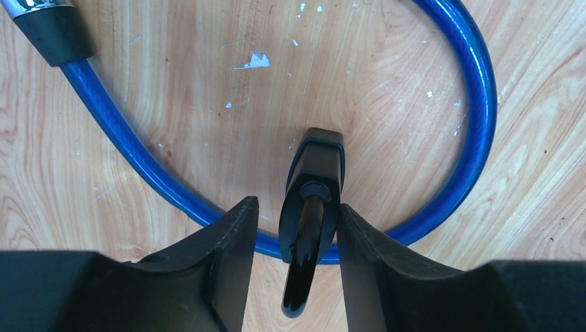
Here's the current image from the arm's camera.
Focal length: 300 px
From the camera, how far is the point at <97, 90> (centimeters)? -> 15.0 centimeters.
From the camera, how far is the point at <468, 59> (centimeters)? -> 12.9 centimeters.
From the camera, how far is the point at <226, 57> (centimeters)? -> 14.8 centimeters.
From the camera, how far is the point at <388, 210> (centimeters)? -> 18.1 centimeters.
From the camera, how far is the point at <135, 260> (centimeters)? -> 22.6 centimeters.
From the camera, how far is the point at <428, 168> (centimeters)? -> 16.5 centimeters.
